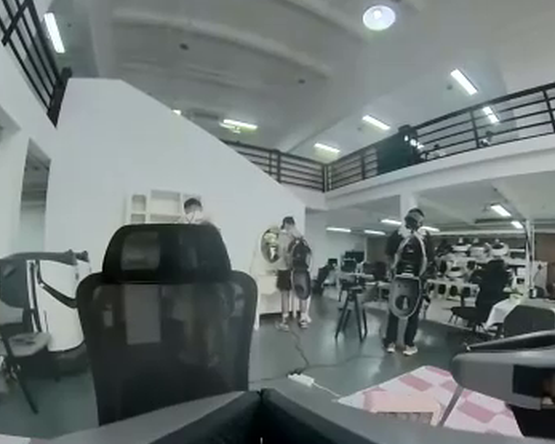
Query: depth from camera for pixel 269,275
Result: 3595 millimetres.
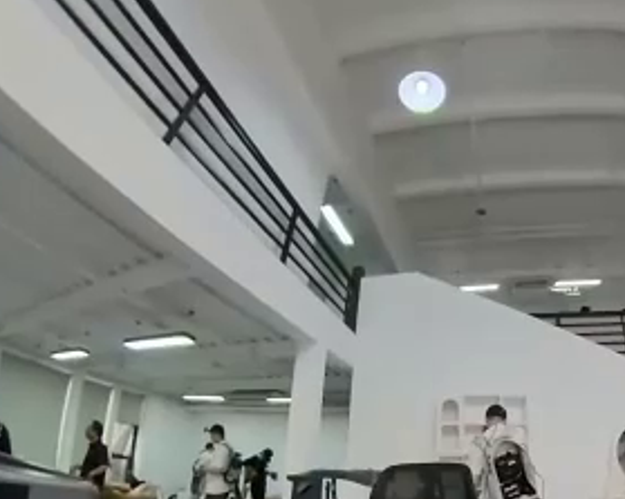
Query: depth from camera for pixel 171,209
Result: 2257 millimetres.
